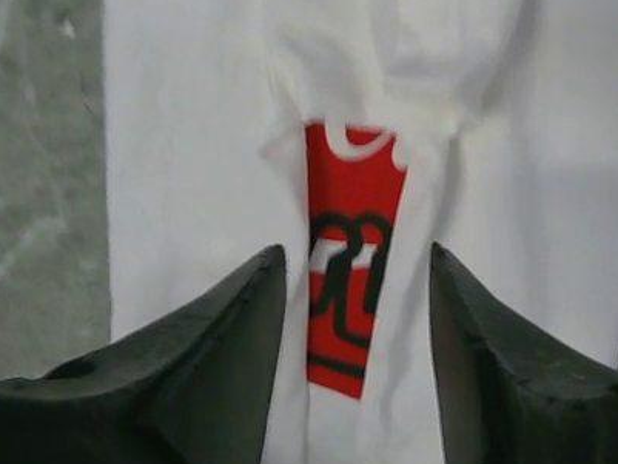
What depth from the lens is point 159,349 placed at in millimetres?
88

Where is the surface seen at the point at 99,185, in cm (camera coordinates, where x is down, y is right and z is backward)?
(-2.6, -11.2, -34.1)

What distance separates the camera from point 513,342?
86 millimetres

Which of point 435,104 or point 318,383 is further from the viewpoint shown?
point 318,383

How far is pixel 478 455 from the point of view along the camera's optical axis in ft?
0.232

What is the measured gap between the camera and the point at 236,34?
0.275 meters

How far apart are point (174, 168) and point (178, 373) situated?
24.5cm

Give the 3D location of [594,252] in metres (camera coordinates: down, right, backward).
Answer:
(0.008, 0.116, -0.236)

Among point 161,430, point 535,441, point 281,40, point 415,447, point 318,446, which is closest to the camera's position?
point 535,441

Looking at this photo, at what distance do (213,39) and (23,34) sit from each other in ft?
0.391

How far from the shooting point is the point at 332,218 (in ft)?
0.931

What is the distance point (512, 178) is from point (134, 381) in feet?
0.660

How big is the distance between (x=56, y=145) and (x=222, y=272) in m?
0.119

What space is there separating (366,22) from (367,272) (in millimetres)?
112

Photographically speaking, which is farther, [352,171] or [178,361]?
[352,171]

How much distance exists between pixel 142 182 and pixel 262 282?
0.727 feet

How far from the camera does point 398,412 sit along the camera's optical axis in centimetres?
30.1

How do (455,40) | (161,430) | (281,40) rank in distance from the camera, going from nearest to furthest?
(161,430) < (455,40) < (281,40)

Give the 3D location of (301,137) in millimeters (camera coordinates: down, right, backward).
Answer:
(-43, -3, -276)

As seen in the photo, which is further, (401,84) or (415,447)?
(415,447)

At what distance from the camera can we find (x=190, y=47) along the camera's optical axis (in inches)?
11.31

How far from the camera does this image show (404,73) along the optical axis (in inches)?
8.89

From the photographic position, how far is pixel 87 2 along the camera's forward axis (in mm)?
307
